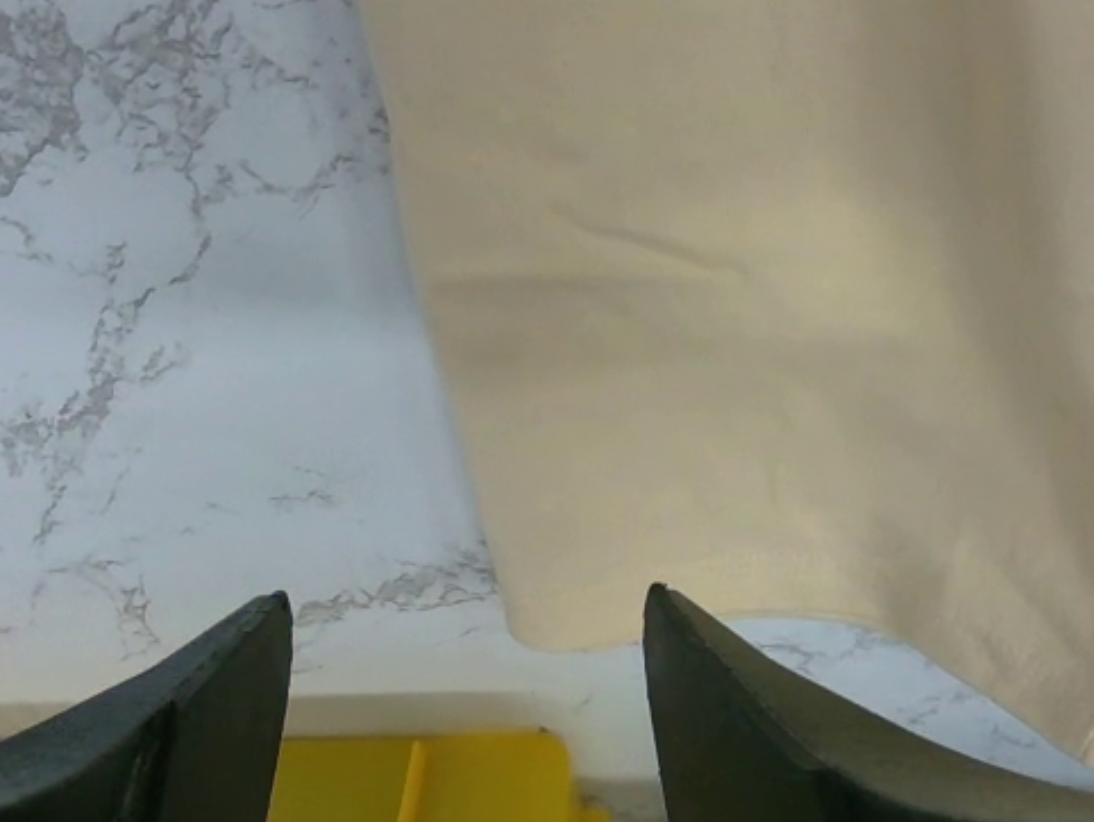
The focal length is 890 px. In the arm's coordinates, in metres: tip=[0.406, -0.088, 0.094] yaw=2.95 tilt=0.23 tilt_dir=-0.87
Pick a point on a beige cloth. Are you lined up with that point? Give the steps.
Beige cloth: at (795, 239)
Where the gripper would land: (525, 354)
Error right in the picture ≈ 0.054 m
Error up in the picture ≈ 0.032 m
Picture right, in the arm's axes = (cos(yaw), sin(yaw)) = (cos(2.95), sin(2.95)) = (-0.982, 0.190)
Picture up, in the arm's axes = (-sin(yaw), cos(yaw)) = (-0.190, -0.982)
Move = error right × picture right + error up × picture up = 0.054 × (-0.982, 0.190) + 0.032 × (-0.190, -0.982) = (-0.059, -0.021) m
Goal = tip + move = (0.406, -0.088) + (-0.059, -0.021) = (0.347, -0.109) m
Distance to move = √((-0.059)² + (-0.021)²) = 0.063 m
Lined up (within 0.02 m)? 0.063 ≥ 0.02, so no
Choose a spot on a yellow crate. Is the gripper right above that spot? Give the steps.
Yellow crate: at (468, 818)
Where the gripper would land: (525, 354)
Error right in the picture ≈ -0.008 m
Error up in the picture ≈ -0.155 m
Picture right, in the arm's axes = (cos(yaw), sin(yaw)) = (cos(2.95), sin(2.95)) = (-0.982, 0.190)
Picture up, in the arm's axes = (-sin(yaw), cos(yaw)) = (-0.190, -0.982)
Move = error right × picture right + error up × picture up = -0.008 × (-0.982, 0.190) + (-0.155) × (-0.190, -0.982) = (0.037, 0.151) m
Goal = tip + move = (0.406, -0.088) + (0.037, 0.151) = (0.443, 0.063) m
Distance to move = √(0.037² + 0.151²) = 0.155 m
Lined up (within 0.02 m)? 0.155 ≥ 0.02, so no
